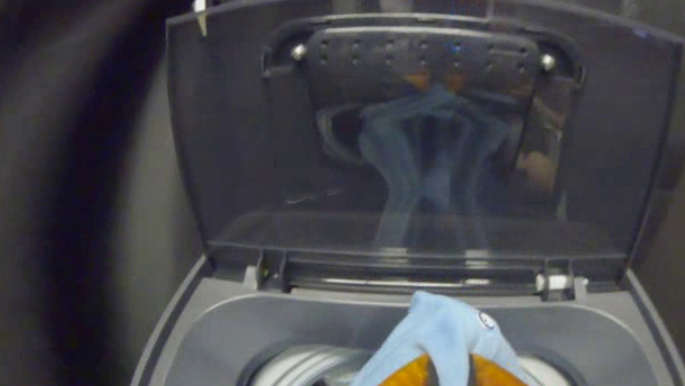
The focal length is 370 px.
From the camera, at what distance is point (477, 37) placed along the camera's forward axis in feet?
0.57

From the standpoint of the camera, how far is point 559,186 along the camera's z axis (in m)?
0.21

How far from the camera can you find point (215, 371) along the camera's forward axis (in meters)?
0.24

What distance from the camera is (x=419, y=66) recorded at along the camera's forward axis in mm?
186

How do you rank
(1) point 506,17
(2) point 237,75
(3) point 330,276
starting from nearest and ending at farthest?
(1) point 506,17
(2) point 237,75
(3) point 330,276

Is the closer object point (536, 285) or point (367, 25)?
point (367, 25)

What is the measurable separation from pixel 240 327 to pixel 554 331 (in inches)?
9.53

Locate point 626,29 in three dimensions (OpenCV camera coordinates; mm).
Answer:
(157, -119, 150)

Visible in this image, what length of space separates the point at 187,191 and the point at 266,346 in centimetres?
15.1

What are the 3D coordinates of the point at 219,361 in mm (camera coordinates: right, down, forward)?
(-106, 141, 245)

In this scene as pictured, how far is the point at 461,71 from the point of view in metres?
0.18

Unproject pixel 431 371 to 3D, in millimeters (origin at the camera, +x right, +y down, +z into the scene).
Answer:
(27, 72, 113)

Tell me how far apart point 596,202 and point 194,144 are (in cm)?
29.1

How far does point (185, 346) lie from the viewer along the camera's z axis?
227 mm

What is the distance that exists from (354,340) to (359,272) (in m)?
0.06

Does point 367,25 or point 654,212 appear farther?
point 654,212

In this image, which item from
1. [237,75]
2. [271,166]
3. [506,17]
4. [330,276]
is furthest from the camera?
[330,276]

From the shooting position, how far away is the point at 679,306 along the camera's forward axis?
7.34 inches

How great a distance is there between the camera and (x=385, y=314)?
247 mm

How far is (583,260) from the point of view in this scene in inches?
9.05

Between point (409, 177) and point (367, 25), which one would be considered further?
point (409, 177)

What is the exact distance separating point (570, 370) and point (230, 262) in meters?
0.29

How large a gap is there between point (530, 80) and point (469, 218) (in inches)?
4.52
